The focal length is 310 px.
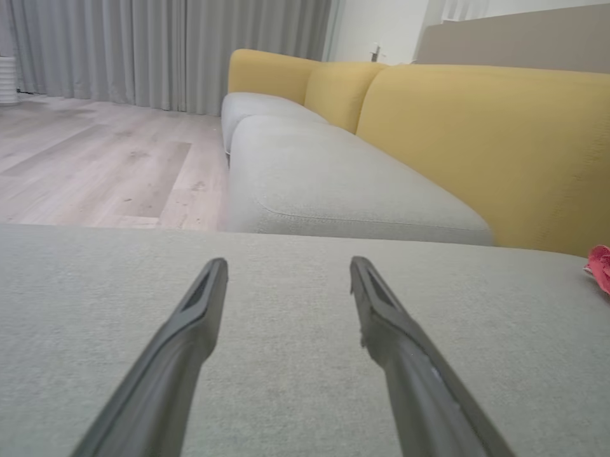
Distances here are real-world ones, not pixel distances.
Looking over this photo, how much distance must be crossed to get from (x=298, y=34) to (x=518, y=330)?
3.67m

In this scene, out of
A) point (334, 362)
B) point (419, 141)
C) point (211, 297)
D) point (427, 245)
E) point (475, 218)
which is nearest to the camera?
point (211, 297)

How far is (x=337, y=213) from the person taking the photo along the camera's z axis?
0.59 metres

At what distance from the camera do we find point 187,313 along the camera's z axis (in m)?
0.08

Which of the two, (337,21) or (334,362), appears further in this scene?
(337,21)

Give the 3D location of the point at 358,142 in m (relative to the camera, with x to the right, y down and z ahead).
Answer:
(0.200, -0.326, 1.204)

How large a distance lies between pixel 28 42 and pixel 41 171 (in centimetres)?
255.9

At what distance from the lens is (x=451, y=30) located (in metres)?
1.46

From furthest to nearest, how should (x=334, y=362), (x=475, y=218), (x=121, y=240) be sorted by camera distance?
(x=475, y=218), (x=121, y=240), (x=334, y=362)

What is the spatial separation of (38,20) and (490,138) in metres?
3.94

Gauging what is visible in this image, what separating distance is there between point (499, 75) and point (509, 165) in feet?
0.90

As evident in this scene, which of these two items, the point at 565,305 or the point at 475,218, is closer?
the point at 565,305

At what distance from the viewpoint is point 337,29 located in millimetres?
2950

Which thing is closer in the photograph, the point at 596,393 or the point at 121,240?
the point at 596,393

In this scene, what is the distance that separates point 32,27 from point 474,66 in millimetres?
3827

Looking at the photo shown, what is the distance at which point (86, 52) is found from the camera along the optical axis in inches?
115.15

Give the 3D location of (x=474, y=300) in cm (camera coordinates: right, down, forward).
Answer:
(17.1, 7.3, 31.8)

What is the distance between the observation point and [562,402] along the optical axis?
220 mm

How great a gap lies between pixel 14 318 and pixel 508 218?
86.5cm

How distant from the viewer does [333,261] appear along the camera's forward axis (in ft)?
1.14

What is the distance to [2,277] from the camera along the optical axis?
23.6 cm

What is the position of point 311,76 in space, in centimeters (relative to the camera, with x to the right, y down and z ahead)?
(4.6, -123.2, 255.8)

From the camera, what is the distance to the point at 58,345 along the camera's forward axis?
18.6 cm
